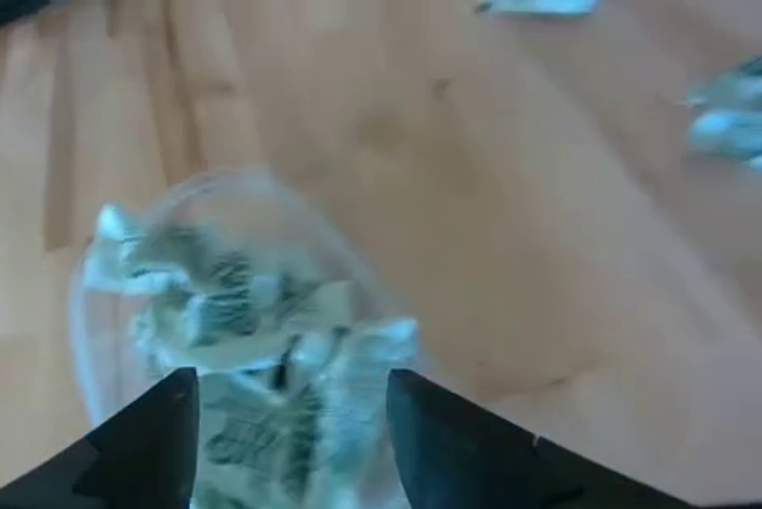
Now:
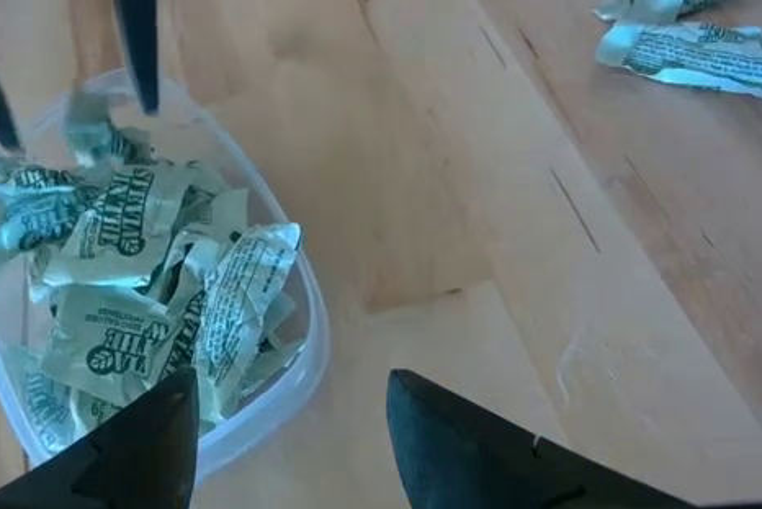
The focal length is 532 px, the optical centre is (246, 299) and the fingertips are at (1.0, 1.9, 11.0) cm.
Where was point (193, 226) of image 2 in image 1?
[296, 317]
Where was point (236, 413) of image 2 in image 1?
out of view
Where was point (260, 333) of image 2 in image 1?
[380, 430]
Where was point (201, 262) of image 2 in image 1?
[311, 357]
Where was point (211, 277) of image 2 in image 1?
[328, 373]
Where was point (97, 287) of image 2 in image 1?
[213, 375]
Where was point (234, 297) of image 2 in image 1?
[355, 394]
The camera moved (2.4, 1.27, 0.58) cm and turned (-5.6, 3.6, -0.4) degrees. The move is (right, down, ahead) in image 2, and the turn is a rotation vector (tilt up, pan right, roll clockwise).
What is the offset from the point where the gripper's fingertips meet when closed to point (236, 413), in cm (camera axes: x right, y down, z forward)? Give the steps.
In image 1: out of view, so can't triangulate
Depth: about 13.8 cm
Right of the camera = (x - centre x) * depth / focal length = (236 - 246) * 13.8 / 532 = -0.3 cm
Down from the camera = (y - centre y) * depth / focal length = (413 - 299) * 13.8 / 532 = 3.0 cm
From the fingertips = (right, down, depth) - fingertips = (-0.3, 3.0, 13.8) - (1.0, 1.9, 11.0) = (-1.3, 1.1, 2.8) cm
Between the fingers? no
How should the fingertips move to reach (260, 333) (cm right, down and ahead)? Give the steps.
In image 1: (380, 430)
Lens distortion: small
Corrected for the turn = (380, 430) rotated by (5.6, -3.6, 0.4) degrees = (342, 375)
Disparity in x = 342 - 260 = 82 px
Pixels from centre = 342 - 246 = 96 px
Depth = (focal length * move right - pixels from centre * move ahead) / disparity = (532 * 2.4 - 96 * 0.58) / 82 = (1276.8 - 55.68) / 82 = 1221.12 / 82 = 14.9 cm
Right of the camera = (x - centre x) * depth / focal length = (260 - 246) * 14.9 / 532 = 0.4 cm
Down from the camera = (y - centre y) * depth / focal length = (333 - 299) * 14.9 / 532 = 1.0 cm
From the fingertips = (right, down, depth) - fingertips = (0.4, 1.0, 14.9) - (1.0, 1.9, 11.0) = (-0.6, -0.9, 3.9) cm
Between the fingers? no
